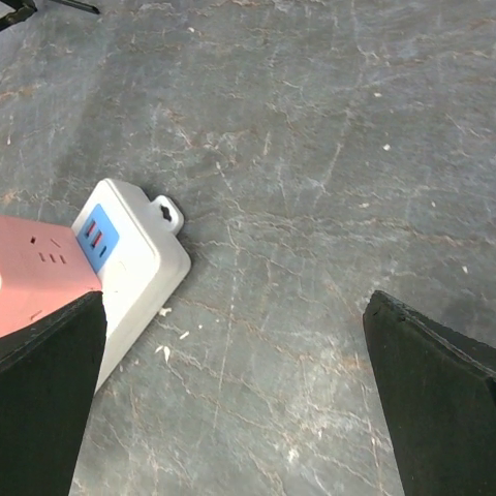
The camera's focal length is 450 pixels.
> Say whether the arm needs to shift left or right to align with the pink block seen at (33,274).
The answer is left.
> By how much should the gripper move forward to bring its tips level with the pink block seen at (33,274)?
Approx. 5.3 centimetres.
